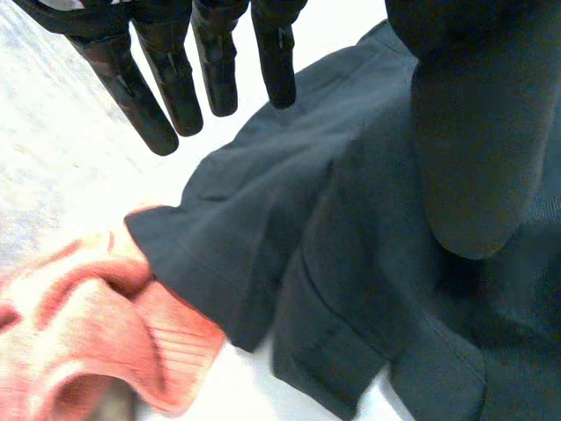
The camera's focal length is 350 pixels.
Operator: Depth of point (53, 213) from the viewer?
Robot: It's roughly 51.8 centimetres from the lens.
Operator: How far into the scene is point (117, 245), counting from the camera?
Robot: Close to 44.6 centimetres.
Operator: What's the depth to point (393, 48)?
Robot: I'd estimate 39.9 centimetres.
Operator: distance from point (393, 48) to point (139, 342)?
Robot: The distance is about 39.4 centimetres.
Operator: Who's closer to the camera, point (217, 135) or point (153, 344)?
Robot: Point (153, 344) is closest.
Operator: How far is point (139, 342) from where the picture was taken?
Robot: Point (139, 342) sits about 22.4 centimetres away.
